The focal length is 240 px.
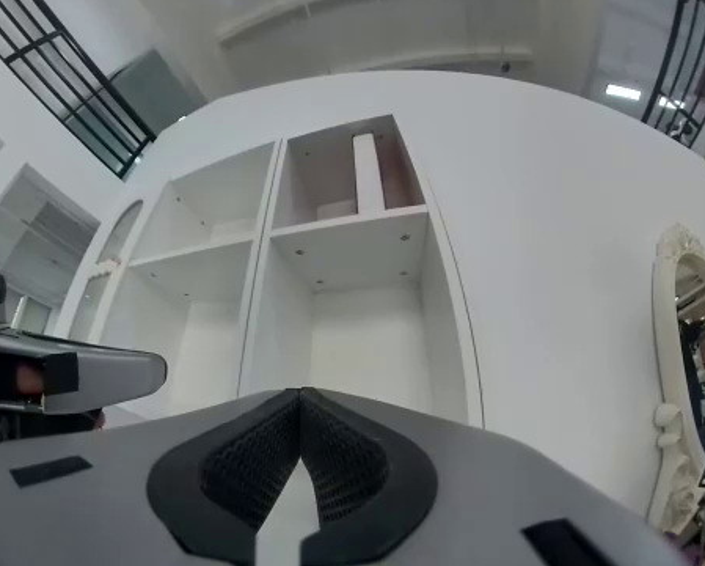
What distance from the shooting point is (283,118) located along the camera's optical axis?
3.539 ft

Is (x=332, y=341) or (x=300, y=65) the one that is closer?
(x=332, y=341)

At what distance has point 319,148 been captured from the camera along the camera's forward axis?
532mm

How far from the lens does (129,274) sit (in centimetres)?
43.1

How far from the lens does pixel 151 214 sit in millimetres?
501

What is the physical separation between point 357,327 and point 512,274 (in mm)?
380

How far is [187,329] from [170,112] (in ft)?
11.723

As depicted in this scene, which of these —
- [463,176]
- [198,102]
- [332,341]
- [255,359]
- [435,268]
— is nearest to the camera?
[255,359]

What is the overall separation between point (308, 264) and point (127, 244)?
1.664 feet

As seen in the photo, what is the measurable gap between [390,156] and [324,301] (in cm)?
40.2

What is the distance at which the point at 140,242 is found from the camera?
0.467m

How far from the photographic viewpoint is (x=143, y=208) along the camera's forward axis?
0.517 meters

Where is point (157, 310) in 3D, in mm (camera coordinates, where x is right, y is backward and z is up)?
(-522, -512, -83)

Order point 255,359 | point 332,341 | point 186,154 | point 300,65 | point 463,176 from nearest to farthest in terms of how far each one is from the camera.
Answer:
point 255,359, point 332,341, point 463,176, point 186,154, point 300,65

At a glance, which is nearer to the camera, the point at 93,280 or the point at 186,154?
the point at 93,280

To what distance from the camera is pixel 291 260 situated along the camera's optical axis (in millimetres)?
436

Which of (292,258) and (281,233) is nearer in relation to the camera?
(281,233)

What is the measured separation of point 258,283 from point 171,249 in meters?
0.468

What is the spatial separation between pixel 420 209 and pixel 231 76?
4113mm

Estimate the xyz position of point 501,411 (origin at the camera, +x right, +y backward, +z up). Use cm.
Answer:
(29.5, -40.9, -24.6)

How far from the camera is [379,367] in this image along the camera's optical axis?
1.561ft

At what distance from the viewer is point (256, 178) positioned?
2.009 ft

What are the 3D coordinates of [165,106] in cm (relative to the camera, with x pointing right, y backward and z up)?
(-246.0, -210.9, 243.4)
